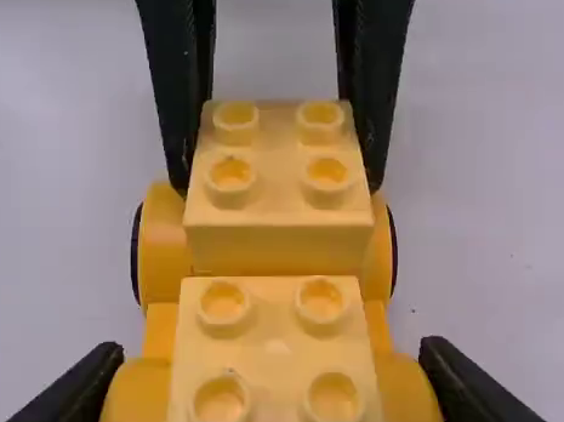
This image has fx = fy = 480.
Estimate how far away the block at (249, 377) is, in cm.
7.3
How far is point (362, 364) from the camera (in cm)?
7.4
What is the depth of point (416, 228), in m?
0.148
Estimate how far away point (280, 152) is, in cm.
9.4
